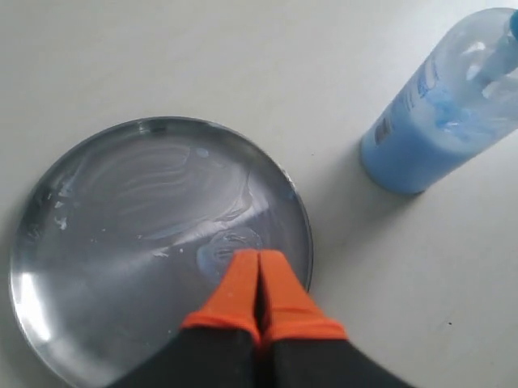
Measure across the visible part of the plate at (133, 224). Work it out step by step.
True span ≈ 18.7 cm
Edges: (96, 134), (185, 315)
Apparent span = √((185 − 96)² + (315 − 134)²) = 202 px
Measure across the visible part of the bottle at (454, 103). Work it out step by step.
True span ≈ 8.0 cm
Edges: (416, 72), (499, 139)
Apparent span = √((499 − 416)² + (139 − 72)²) = 107 px
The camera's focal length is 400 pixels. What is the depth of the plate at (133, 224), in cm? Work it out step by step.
Distance from the camera = focal length × true span / apparent span = 400 × 18.7 / 202 = 37.0 cm
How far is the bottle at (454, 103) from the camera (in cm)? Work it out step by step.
Distance from the camera = focal length × true span / apparent span = 400 × 8.0 / 107 = 29.9 cm
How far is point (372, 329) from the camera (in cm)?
36.2
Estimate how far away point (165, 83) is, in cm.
43.1
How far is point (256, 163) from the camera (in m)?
0.401
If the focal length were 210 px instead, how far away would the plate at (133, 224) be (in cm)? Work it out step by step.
Distance from the camera = focal length × true span / apparent span = 210 × 18.7 / 202 = 19.4 cm
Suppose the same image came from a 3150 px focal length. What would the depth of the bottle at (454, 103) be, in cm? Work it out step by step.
Distance from the camera = focal length × true span / apparent span = 3150 × 8.0 / 107 = 235.5 cm
